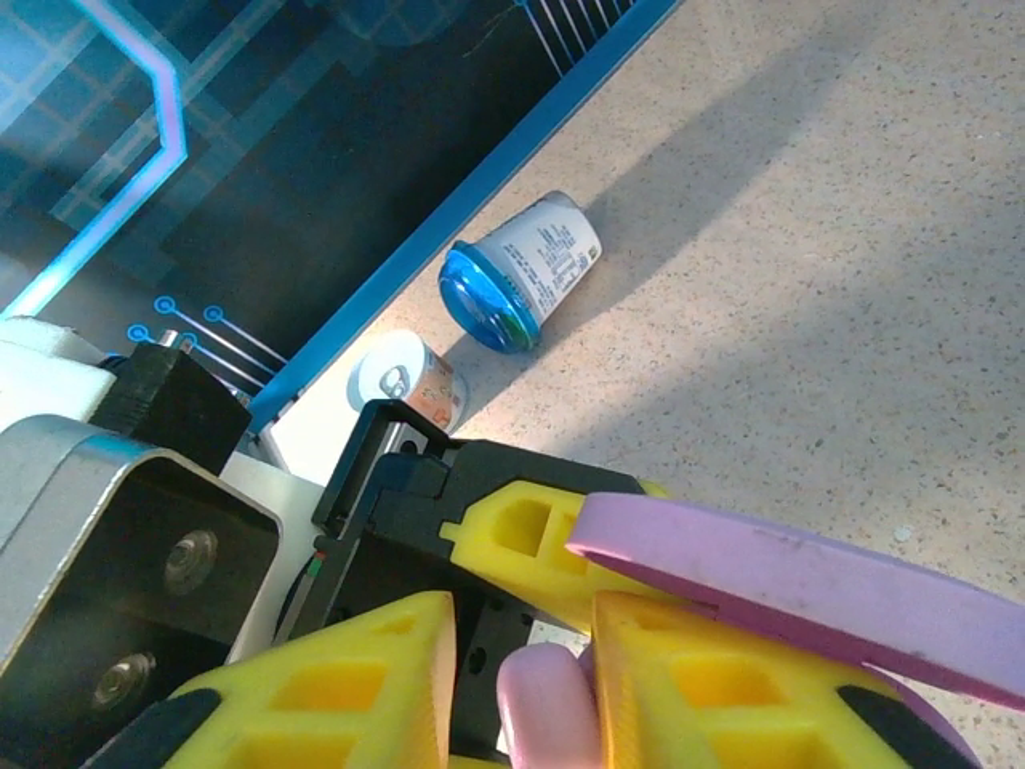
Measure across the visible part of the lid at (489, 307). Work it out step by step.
True size ≈ 8.8 cm
Opposite edges: (446, 262), (528, 348)
Apparent size = sqrt((528 - 446)^2 + (348 - 262)^2) = 119 px
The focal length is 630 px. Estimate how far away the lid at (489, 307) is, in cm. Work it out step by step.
Distance from the camera = focal length * true size / apparent size = 630 * 8.8 / 119 = 46.6 cm
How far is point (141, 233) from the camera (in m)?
0.533
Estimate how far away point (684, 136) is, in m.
0.531
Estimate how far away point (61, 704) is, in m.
0.076
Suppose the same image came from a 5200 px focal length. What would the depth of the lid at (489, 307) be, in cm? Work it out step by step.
Distance from the camera = focal length * true size / apparent size = 5200 * 8.8 / 119 = 384.5 cm
